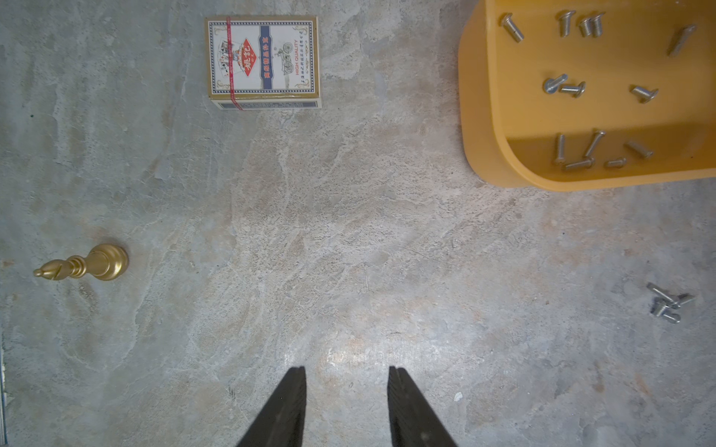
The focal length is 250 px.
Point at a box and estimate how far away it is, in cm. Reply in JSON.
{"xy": [274, 44], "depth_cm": 19.4}
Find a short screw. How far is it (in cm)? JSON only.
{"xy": [505, 22], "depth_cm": 20.9}
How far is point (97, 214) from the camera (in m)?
0.213
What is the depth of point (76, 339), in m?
0.218
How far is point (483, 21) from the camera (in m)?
0.159
